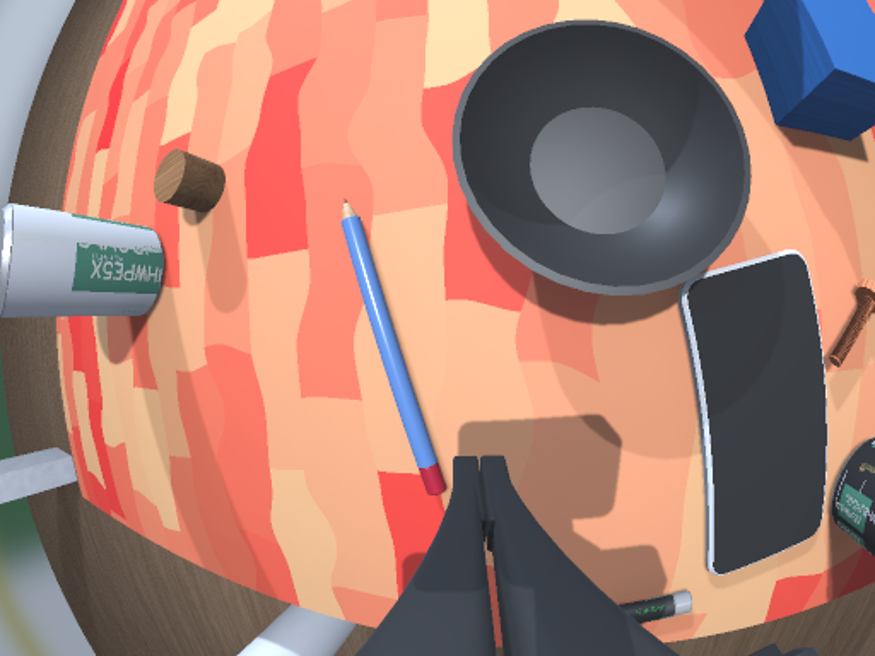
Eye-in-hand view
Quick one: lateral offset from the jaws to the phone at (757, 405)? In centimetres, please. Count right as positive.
12.3
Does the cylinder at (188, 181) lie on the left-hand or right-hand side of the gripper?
left
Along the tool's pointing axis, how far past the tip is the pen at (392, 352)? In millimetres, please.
44
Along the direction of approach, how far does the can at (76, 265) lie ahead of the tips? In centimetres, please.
3.4
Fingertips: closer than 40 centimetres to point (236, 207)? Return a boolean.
true
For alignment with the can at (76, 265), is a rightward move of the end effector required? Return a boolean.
false
